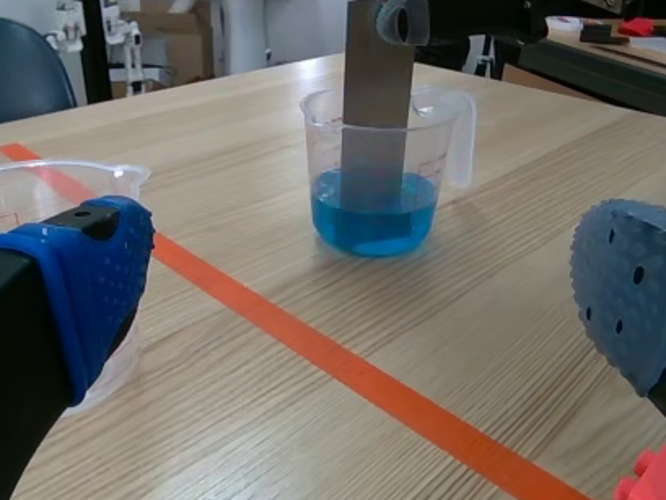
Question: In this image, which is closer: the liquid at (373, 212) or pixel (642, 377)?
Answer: Pixel (642, 377).

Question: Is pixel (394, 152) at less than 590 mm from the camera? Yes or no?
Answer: Yes.

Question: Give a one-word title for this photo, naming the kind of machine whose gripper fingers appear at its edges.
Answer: Robot

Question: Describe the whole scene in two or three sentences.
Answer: A light wood-grain table holds a clear plastic measuring cup containing blue liquid, with a flat gray metallic piece reaching down into it. Another clear container is partly visible on the left, and an orange-red stripe runs diagonally across the table. Gripper fingers with blue and grayish-blue textured covers appear at the left and right edges, with a cluttered workspace behind.

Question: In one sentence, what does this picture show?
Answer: A gripper's view of a wooden table where a flat gray piece reaches into a clear measuring cup of blue liquid, with another clear container on the left.

